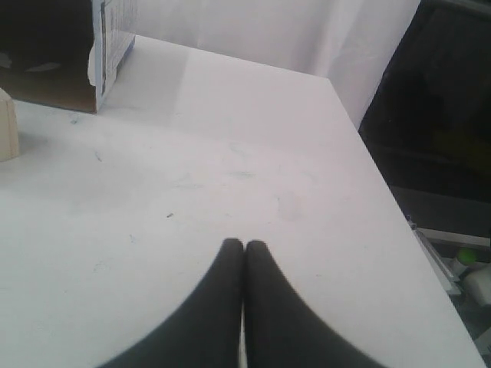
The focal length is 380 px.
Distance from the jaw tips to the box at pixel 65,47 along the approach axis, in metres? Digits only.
0.32
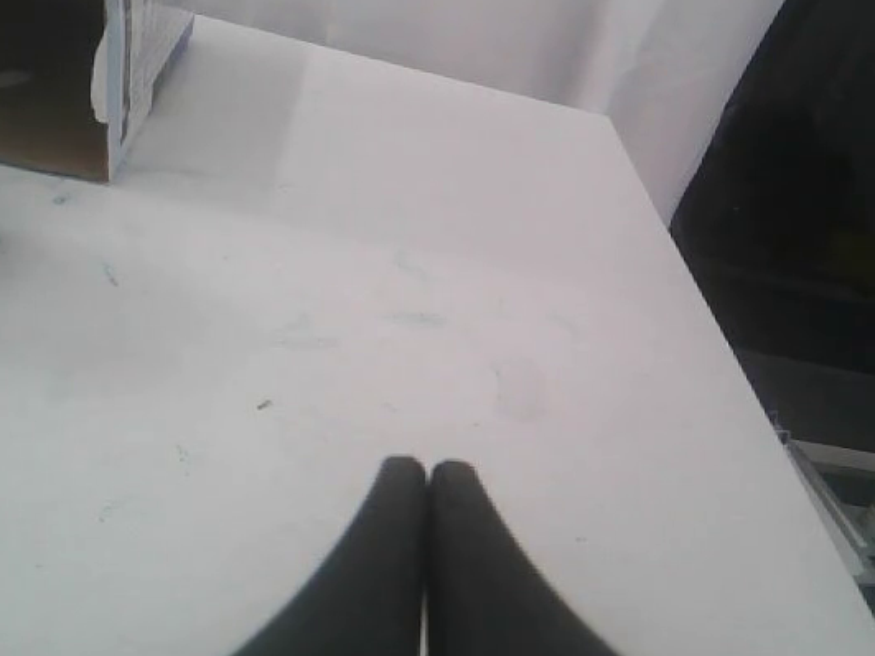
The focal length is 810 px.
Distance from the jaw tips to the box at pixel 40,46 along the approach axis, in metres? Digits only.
0.32
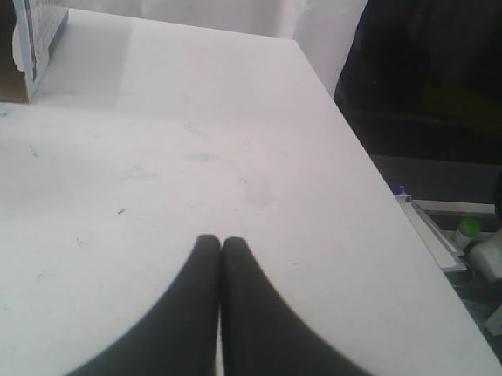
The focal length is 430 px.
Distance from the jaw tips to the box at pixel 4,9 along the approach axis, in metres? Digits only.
0.30
